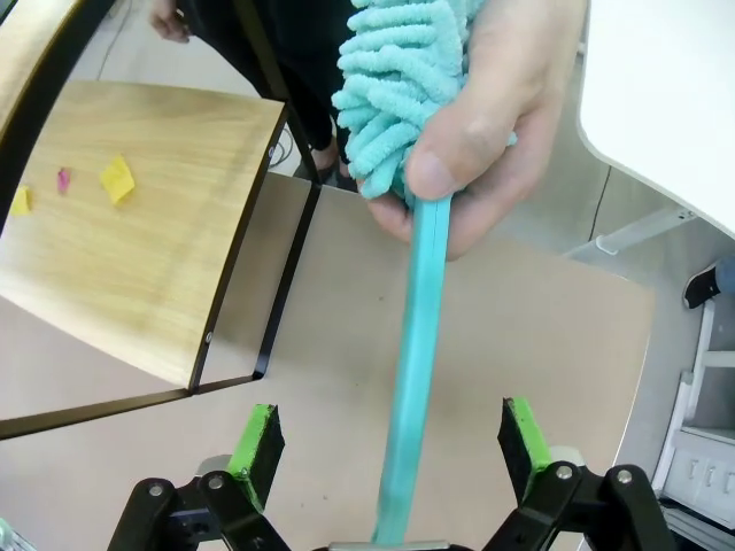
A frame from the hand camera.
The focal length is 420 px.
depth offset point [694, 387] relative to point [29, 254]	37 in
point [271, 178] z-depth	17 in
distance camera to point [472, 405]	15 in
point [80, 202] or point [637, 379] nearer camera	point [80, 202]
point [477, 272] camera depth	16 in
